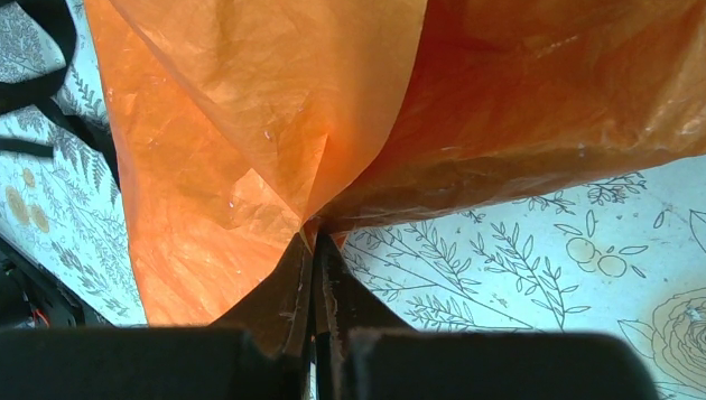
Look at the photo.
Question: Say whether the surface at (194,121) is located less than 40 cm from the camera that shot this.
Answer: yes

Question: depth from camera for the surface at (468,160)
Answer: 14.2 cm

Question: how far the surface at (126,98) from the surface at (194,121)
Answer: 3.3 cm

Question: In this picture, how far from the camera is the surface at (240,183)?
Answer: 16.6 cm

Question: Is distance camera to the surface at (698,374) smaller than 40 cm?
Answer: yes

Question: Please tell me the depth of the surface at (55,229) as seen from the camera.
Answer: 39.6 cm

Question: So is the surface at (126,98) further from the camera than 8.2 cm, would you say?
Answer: yes

